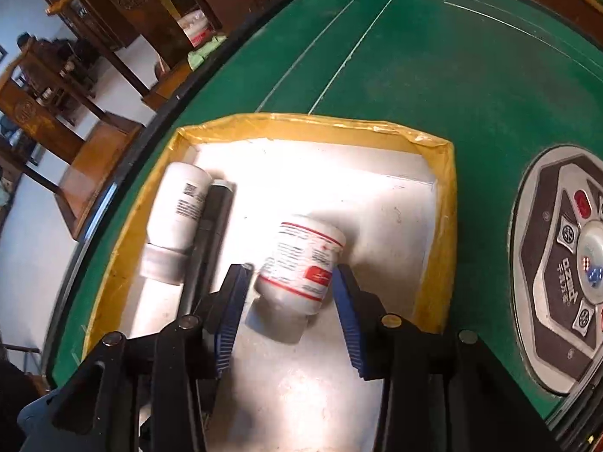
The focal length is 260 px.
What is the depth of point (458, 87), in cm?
16.8
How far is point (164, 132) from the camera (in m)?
0.23
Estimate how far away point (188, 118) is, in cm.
23.3
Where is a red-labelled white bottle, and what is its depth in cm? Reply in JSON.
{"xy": [301, 261], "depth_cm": 10.7}
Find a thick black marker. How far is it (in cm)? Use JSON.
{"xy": [212, 231], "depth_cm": 16.2}
